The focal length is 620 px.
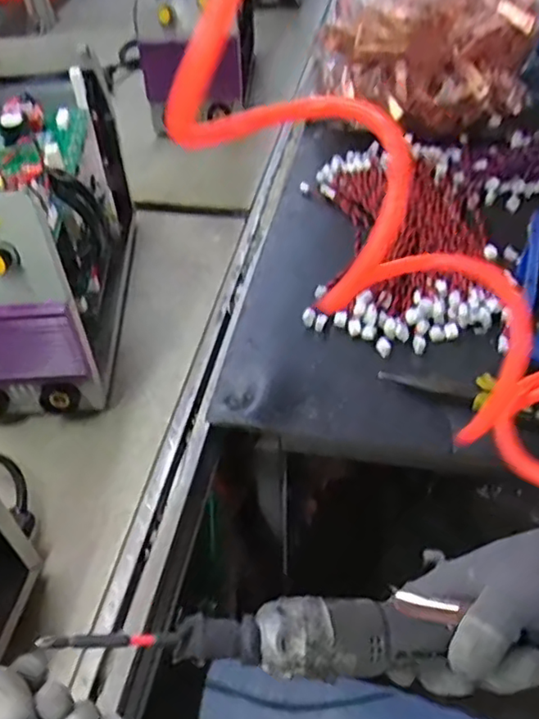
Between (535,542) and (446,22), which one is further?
(446,22)

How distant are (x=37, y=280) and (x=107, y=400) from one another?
17.5 centimetres

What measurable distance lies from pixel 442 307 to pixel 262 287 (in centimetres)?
21.2

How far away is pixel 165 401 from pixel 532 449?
360 millimetres

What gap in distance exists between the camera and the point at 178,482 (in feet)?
1.906

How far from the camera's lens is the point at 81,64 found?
0.709 metres

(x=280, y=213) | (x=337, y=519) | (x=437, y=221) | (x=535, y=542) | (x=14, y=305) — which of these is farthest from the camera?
(x=337, y=519)

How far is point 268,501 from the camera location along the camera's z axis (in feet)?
2.310

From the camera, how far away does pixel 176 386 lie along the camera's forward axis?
662mm

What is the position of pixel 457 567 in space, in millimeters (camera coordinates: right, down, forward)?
(116, 130, 387)

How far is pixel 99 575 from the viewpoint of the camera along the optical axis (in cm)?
51.9

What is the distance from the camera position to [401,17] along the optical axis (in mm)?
818

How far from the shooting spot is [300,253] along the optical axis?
2.702 feet

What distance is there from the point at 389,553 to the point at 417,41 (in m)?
0.847

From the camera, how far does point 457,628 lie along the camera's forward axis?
342mm

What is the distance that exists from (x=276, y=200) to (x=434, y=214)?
0.711 feet

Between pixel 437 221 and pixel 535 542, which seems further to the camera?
pixel 437 221

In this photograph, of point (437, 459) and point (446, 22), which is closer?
point (437, 459)

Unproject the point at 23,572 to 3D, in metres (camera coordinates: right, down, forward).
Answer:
(-0.195, 0.169, 0.475)

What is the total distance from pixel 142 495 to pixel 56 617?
12.8 centimetres

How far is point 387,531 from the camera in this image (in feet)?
3.792

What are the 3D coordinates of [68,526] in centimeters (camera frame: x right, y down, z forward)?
(-18.1, 15.1, 54.5)

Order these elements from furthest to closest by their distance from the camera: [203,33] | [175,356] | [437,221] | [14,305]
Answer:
[437,221]
[175,356]
[14,305]
[203,33]
